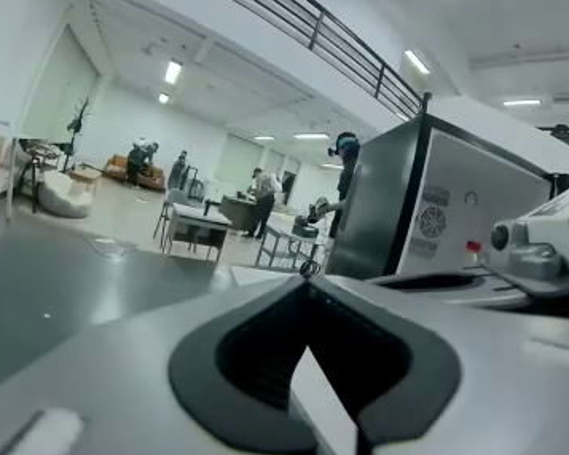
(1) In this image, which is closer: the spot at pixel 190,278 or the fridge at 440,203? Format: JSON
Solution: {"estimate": "fridge at 440,203"}
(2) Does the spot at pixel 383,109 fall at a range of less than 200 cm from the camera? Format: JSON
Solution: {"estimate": false}
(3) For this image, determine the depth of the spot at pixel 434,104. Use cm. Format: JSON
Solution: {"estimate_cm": 398.7}
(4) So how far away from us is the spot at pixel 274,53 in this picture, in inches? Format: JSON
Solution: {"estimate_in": 89.3}
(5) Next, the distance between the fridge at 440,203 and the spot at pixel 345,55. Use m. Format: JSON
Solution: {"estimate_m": 3.569}
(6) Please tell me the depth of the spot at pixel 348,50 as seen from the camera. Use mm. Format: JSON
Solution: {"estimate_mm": 2983}
